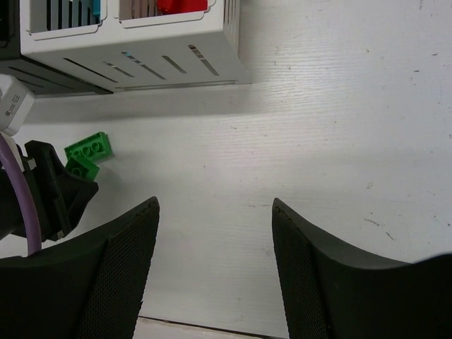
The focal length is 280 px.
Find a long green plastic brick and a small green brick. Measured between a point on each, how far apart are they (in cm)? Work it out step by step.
Long green plastic brick: pixel (94, 147), depth ≈ 37.3 cm
Small green brick: pixel (79, 166), depth ≈ 34.8 cm
Offset across the image ≈ 2.7 cm
Depth offset = 37.3 − 34.8 = 2.5 cm
Total distance = √(offset across the image² + depth offset²) = √(2.7² + 2.5²) = 3.7 cm
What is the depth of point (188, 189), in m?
0.35
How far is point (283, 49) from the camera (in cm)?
31.3
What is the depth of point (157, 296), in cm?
36.3
